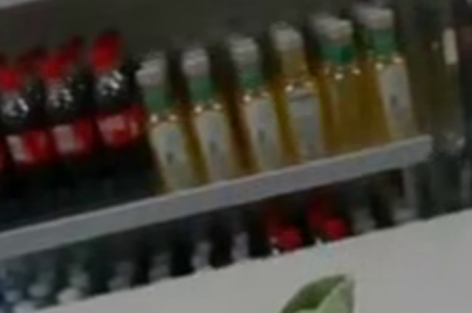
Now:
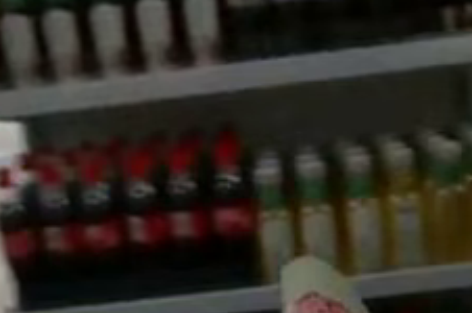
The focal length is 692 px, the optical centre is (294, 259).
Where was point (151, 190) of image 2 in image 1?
[28, 107]
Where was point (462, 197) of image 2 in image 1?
[359, 79]
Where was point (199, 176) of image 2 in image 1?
[79, 86]
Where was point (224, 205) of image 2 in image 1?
[108, 114]
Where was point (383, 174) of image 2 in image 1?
[274, 63]
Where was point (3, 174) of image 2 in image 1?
out of view
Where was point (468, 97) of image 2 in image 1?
out of view
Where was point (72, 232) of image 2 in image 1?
out of view
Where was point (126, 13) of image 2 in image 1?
out of view
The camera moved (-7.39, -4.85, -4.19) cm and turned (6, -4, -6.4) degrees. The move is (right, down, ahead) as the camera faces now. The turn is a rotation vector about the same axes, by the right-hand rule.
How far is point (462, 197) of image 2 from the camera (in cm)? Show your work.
Match in image 1: (359, 79)
Lens distortion: small
With the camera's turn undone = (359, 79) rotated by (-6, 4, 6.4) degrees = (422, 164)
Disparity in x = 422 − 462 = -40 px
Pixels from centre = 422 − 294 = 128 px
Depth = (focal length × move right − pixels from centre × move ahead) / disparity = (692 × (-7.39) − 128 × (-4.19)) / (-40) = (-5113.88 − (-536.32)) / (-40) = -4577.56 / (-40) = 114.4 cm
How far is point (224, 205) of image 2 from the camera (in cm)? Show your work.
Match in image 1: (108, 114)
Lens distortion: small
With the camera's turn undone = (108, 114) rotated by (-6, 4, 6.4) degrees = (174, 173)
Disparity in x = 174 − 224 = -50 px
Pixels from centre = 174 − 294 = -120 px
Depth = (focal length × move right − pixels from centre × move ahead) / disparity = (692 × (-7.39) − (-120) × (-4.19)) / (-50) = (-5113.88 − 502.8) / (-50) = -5616.68 / (-50) = 112.3 cm
